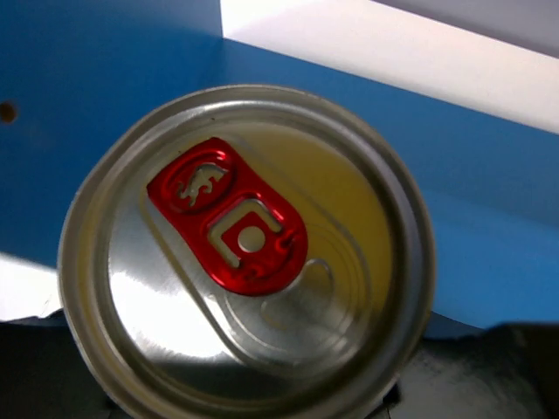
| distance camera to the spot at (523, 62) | 29.1 centimeters |
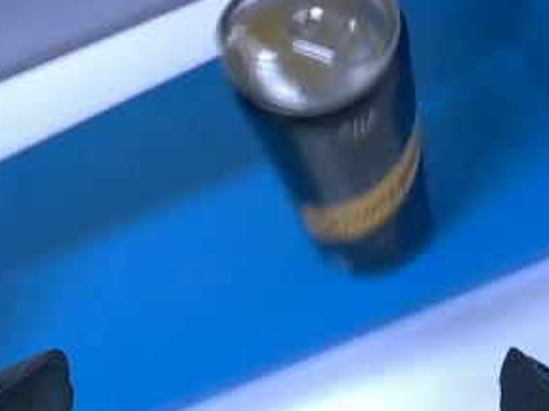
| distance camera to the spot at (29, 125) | 48.6 centimeters |
